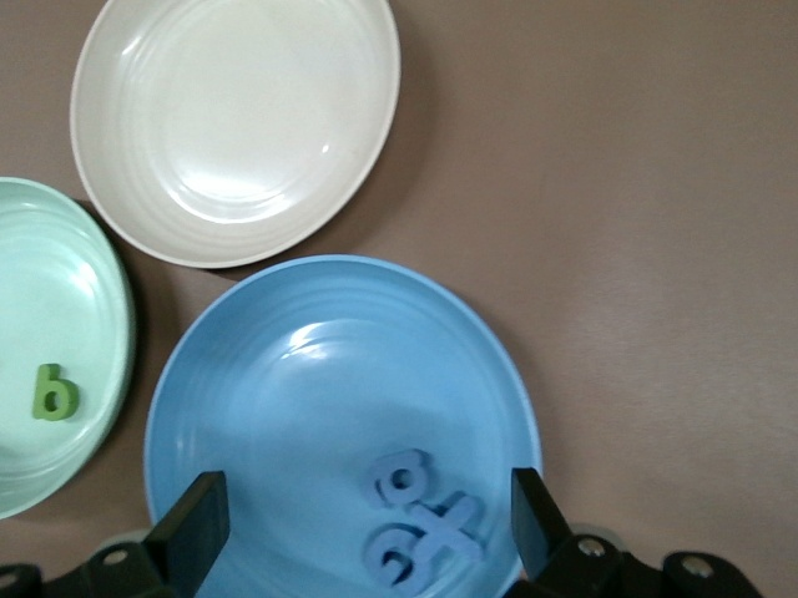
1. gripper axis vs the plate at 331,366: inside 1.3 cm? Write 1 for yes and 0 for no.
0
